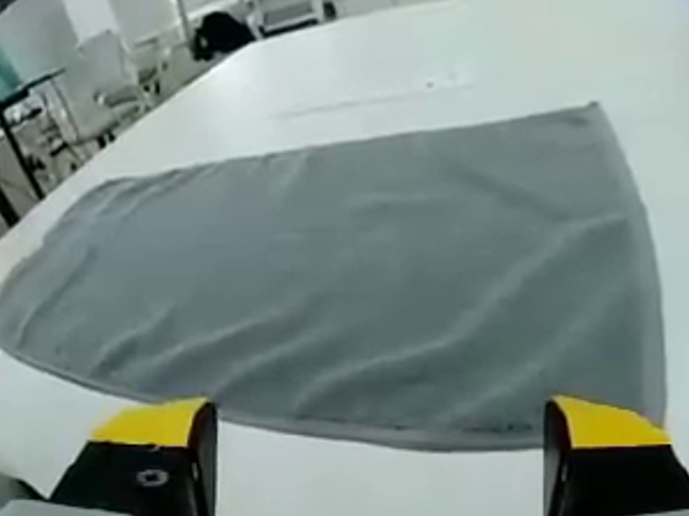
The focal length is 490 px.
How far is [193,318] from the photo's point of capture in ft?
1.260

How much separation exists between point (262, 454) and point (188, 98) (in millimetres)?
956

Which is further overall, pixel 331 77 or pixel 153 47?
pixel 153 47

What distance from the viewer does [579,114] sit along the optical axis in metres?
0.437

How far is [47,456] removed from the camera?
0.300 meters

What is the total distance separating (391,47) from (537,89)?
0.389 m

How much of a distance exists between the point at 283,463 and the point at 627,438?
0.208 metres

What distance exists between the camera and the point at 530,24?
2.344 ft

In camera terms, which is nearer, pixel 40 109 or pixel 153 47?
pixel 40 109

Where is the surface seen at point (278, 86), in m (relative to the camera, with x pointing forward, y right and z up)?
(0.846, -0.121, 0.307)

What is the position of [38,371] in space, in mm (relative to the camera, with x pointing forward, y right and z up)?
(388, -285, -116)

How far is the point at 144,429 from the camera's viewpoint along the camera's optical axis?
9.4 cm

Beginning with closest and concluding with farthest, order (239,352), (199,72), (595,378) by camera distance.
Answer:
(595,378) → (239,352) → (199,72)

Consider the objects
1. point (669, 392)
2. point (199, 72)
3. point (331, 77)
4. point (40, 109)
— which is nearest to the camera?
point (669, 392)

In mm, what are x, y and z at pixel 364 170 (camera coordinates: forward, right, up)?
(487, 20, 88)

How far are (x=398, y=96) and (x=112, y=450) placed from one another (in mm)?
606

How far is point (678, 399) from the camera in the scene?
200mm

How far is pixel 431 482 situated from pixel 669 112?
15.97 inches

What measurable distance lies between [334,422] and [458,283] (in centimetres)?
12.4

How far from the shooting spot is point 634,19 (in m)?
0.605

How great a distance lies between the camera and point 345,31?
1.065 m

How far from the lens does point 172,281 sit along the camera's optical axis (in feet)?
1.434
